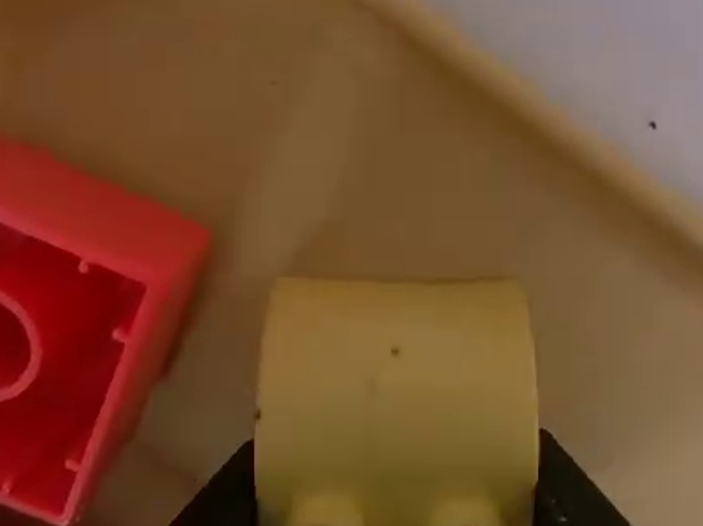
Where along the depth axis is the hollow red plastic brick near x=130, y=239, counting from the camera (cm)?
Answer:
Looks like 7.5 centimetres.
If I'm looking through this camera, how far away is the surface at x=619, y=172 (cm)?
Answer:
That's 8.5 centimetres.
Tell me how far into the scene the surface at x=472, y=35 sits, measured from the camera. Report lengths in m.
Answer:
Depth: 0.083 metres.
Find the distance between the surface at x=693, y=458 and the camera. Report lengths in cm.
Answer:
The depth is 9.8 centimetres.
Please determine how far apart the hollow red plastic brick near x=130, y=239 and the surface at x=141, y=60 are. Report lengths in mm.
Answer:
Just about 25 millimetres.
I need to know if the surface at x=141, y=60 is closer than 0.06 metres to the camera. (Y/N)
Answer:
N
